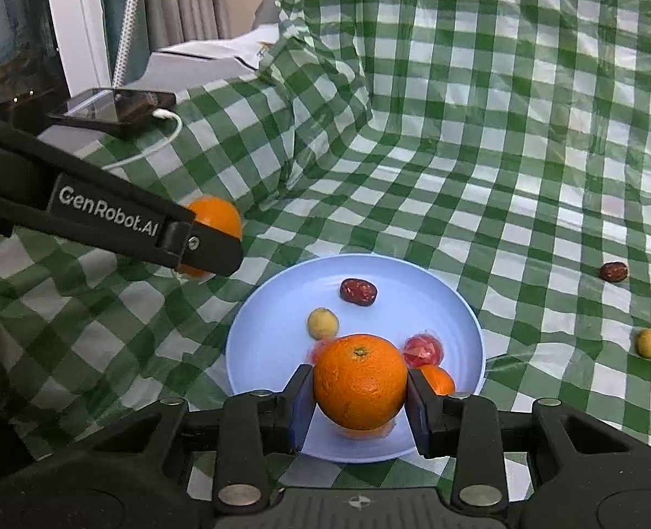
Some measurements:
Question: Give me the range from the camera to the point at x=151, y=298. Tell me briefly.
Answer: In camera coordinates, the point at x=151, y=298 has a depth of 314 mm.

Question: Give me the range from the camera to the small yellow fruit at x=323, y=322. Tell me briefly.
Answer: In camera coordinates, the small yellow fruit at x=323, y=322 has a depth of 323 mm.

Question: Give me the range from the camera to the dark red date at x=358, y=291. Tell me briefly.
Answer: In camera coordinates, the dark red date at x=358, y=291 has a depth of 350 mm.

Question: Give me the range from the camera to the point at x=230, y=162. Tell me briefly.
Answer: In camera coordinates, the point at x=230, y=162 has a depth of 419 mm.

